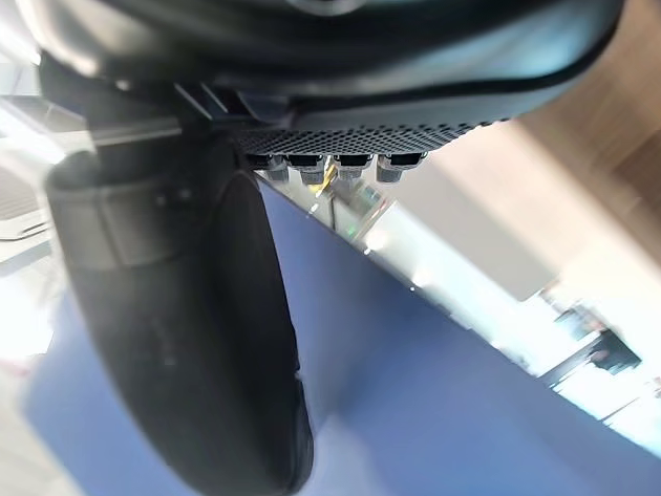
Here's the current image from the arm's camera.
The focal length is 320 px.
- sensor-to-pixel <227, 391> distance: 0.064 metres.
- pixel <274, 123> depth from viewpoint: 0.061 metres.
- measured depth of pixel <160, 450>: 0.065 metres.
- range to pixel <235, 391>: 0.065 metres.
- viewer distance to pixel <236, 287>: 0.063 metres.
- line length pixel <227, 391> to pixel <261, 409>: 0.012 metres.
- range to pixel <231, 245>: 0.062 metres.
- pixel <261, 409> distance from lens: 0.071 metres.
